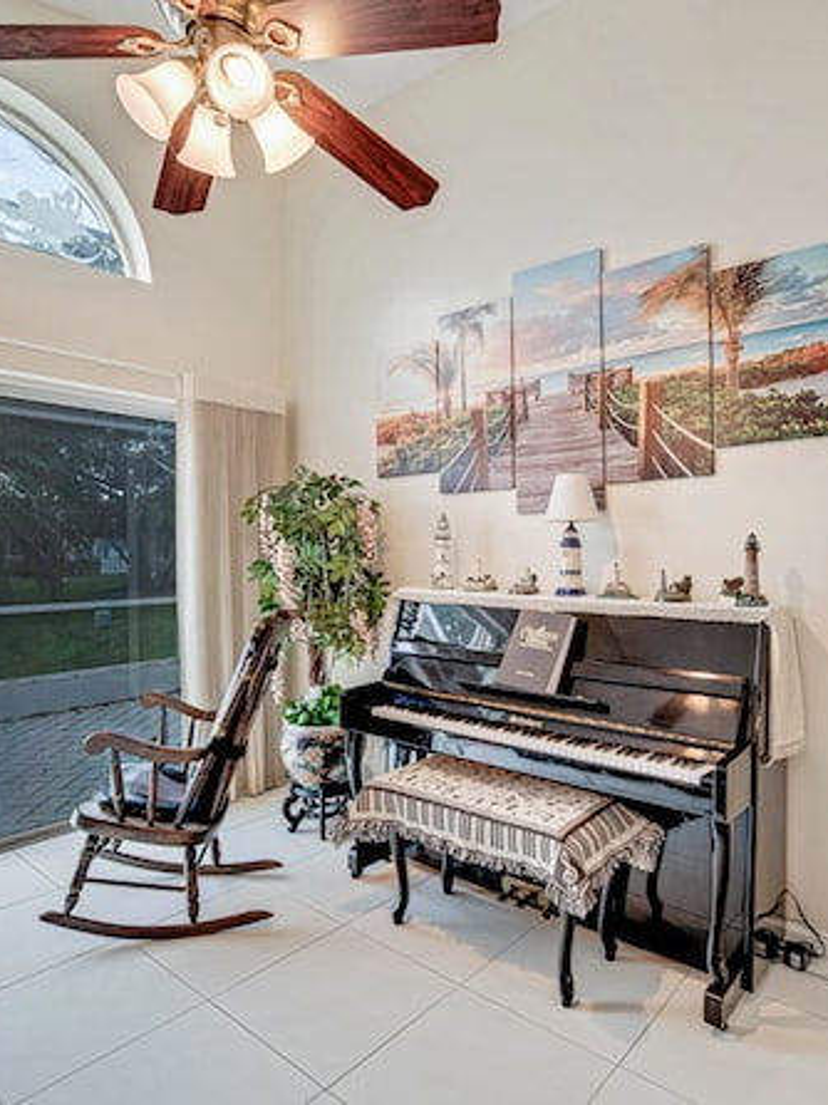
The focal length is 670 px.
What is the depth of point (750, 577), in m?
2.27
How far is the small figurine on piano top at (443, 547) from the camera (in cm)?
315.8
